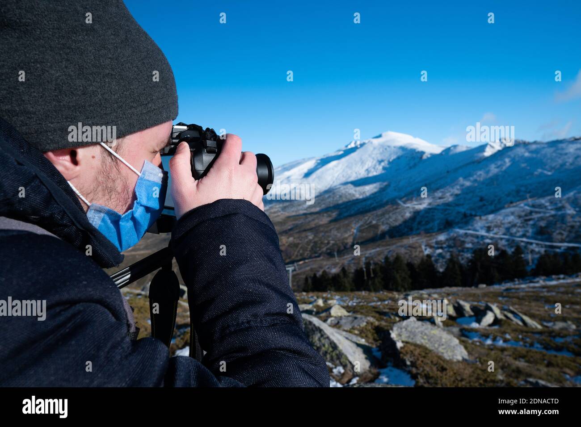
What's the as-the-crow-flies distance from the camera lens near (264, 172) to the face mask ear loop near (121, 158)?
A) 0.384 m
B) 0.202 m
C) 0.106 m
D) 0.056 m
B) 0.202 m
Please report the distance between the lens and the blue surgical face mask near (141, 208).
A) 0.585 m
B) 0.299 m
A) 0.585 m
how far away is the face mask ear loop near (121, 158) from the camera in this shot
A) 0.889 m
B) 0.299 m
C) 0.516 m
C) 0.516 m
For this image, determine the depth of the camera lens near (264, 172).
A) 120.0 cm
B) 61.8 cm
B) 61.8 cm
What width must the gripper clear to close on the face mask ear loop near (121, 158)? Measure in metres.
0.004 m
